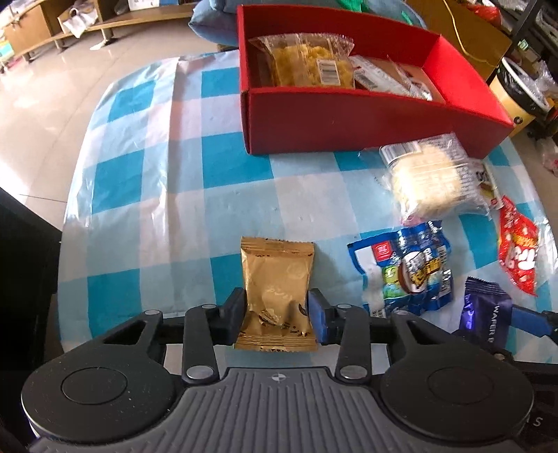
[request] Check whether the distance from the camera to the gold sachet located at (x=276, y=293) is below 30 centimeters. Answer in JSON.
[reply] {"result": true}
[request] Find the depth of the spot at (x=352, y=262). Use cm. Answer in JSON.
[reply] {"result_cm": 18.8}
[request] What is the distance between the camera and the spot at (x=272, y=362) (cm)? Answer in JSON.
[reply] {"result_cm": 16.3}
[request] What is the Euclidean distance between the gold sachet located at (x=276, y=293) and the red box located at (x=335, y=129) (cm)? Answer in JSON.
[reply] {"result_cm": 13.3}
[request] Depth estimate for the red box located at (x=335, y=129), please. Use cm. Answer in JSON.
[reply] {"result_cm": 19.1}
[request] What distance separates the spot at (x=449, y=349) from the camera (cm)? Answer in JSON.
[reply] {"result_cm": 6.2}
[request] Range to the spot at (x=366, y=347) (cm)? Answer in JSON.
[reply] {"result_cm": 7.2}
